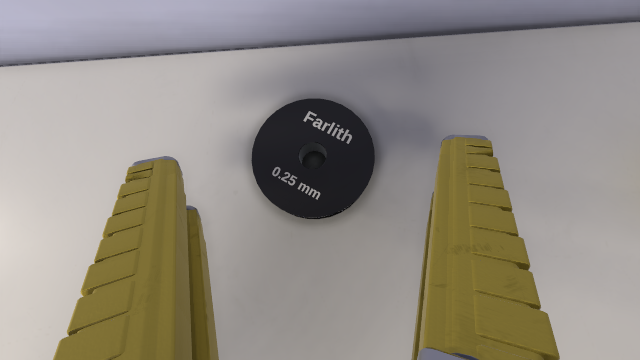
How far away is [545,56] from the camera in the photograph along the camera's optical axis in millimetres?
213

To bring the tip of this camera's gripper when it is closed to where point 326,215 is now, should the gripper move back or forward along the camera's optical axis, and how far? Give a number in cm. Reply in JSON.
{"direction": "forward", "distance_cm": 3.0}

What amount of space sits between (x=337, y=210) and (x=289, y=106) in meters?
0.076

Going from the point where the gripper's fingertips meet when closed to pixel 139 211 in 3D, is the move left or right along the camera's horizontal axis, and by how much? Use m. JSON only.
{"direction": "left", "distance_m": 0.058}

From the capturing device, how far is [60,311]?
192 millimetres

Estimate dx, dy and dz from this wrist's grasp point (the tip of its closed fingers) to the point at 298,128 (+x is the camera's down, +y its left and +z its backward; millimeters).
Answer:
(-35, 10, -42)

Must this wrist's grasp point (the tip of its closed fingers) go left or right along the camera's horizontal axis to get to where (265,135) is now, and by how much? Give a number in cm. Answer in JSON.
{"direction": "left", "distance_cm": 3.2}

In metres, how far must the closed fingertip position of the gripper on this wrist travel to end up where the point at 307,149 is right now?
0.056

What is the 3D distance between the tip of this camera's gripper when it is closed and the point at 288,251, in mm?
68

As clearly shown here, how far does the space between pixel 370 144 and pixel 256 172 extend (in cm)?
7.6

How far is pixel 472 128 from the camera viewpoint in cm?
20.4

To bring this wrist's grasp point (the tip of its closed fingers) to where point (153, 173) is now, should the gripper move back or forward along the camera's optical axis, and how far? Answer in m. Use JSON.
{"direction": "back", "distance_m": 0.025}

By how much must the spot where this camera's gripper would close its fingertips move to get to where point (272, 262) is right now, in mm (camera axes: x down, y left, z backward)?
(54, 28, -45)

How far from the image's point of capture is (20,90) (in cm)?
22.5

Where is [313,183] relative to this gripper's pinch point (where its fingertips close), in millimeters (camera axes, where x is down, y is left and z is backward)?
(1, 0, -34)

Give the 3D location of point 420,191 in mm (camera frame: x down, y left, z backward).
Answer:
(8, -69, -197)

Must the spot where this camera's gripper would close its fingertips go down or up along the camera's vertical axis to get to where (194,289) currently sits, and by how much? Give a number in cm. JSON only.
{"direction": "down", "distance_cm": 4.0}

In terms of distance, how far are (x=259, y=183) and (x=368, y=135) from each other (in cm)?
7.7

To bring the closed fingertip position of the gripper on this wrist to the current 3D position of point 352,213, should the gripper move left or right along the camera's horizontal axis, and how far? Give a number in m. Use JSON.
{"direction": "right", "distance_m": 0.027}

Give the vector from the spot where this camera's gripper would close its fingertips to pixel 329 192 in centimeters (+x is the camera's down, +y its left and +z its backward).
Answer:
(0.7, -1.0, -3.3)
